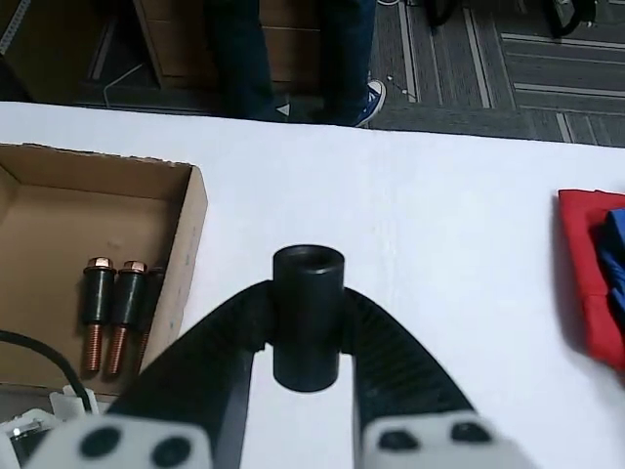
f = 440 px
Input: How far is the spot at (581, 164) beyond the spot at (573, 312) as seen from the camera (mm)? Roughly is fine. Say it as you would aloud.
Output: Sixty-three millimetres.
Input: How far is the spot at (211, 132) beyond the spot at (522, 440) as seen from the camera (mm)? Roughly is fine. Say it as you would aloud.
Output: Ninety-one millimetres.
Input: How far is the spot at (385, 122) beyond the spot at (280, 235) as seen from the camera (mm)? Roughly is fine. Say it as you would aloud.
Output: Nine hundred sixteen millimetres.
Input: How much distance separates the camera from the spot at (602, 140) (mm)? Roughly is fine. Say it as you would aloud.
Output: One thousand two hundred eighty-one millimetres.
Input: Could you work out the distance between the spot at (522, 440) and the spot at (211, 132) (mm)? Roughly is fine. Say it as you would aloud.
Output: Three hundred twenty-nine millimetres.
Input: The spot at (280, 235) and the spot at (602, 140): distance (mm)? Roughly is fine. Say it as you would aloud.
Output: One thousand two hundred ninety-six millimetres.
